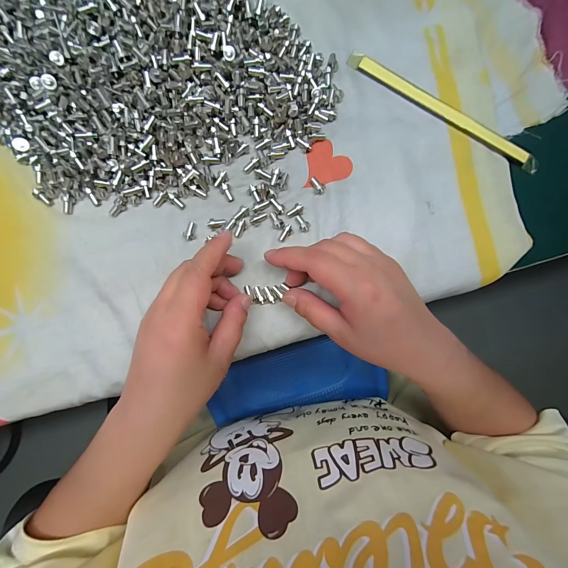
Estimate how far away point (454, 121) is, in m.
0.270
